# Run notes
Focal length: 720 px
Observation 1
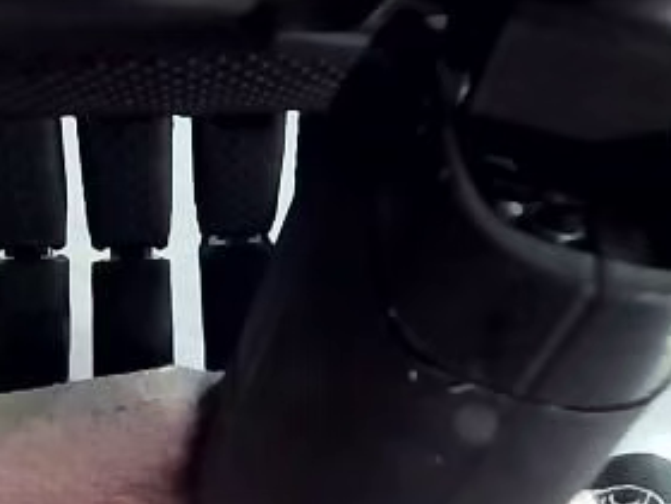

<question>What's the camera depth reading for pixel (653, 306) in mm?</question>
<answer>Estimated at 54 mm.</answer>
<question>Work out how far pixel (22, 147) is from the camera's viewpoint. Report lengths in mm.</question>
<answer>113 mm, roughly.</answer>
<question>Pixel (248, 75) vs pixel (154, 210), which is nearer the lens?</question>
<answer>The nearer one is pixel (248, 75).</answer>
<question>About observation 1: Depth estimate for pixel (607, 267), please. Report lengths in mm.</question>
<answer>That's 53 mm.</answer>
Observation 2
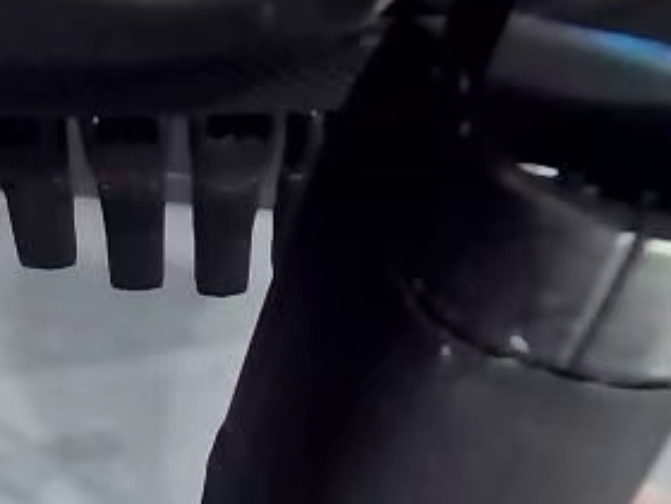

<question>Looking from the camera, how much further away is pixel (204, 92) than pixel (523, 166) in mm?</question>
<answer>About 21 mm further away.</answer>
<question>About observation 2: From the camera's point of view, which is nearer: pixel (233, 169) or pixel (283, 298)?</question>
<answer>Pixel (283, 298), it seems.</answer>
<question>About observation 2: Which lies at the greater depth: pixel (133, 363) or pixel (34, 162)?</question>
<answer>Pixel (133, 363) is more distant.</answer>
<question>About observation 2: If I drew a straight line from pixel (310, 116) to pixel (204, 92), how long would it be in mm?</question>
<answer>I get 39 mm.</answer>
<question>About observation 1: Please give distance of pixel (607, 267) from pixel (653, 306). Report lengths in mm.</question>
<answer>Straight line: 5 mm.</answer>
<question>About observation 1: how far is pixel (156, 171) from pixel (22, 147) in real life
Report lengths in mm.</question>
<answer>Around 21 mm.</answer>
